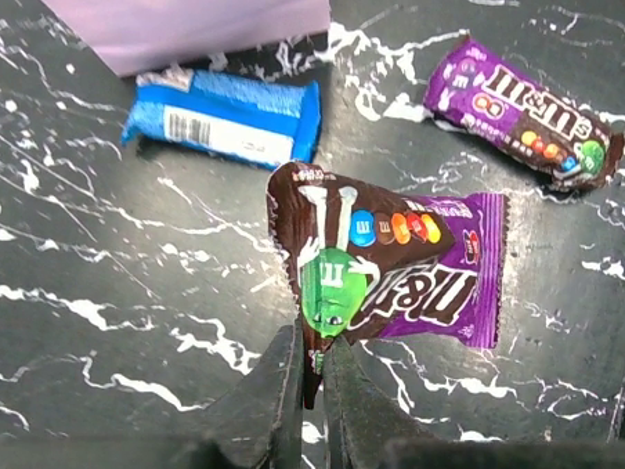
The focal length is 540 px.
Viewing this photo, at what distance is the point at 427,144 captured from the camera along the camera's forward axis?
0.36m

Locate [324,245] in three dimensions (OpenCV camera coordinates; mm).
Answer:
(3, 3, 129)

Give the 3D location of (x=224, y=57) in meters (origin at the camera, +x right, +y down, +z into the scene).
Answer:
(-0.060, -0.120, 0.379)

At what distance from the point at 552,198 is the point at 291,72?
7.54 inches

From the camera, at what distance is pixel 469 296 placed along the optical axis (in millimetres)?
187

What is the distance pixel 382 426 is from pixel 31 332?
342mm

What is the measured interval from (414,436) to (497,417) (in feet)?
0.93

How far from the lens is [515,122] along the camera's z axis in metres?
0.34

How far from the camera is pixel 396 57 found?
372mm

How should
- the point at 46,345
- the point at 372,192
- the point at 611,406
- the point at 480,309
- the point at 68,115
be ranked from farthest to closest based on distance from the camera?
1. the point at 68,115
2. the point at 46,345
3. the point at 611,406
4. the point at 480,309
5. the point at 372,192

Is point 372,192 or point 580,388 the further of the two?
point 580,388

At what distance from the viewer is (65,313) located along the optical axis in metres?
0.36

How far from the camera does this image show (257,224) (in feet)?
1.18

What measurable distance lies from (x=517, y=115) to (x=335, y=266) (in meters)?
0.25

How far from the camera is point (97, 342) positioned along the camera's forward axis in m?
0.35

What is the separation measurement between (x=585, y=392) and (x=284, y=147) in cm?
24.5

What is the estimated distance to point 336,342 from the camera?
0.13m

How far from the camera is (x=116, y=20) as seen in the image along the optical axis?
31.7 centimetres

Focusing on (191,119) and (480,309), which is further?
(191,119)

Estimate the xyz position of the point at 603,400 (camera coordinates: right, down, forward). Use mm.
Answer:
(183, 104, 328)

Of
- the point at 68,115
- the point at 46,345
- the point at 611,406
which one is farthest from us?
the point at 68,115

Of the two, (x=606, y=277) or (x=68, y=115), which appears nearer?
(x=606, y=277)

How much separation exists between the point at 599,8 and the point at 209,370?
35.2 centimetres
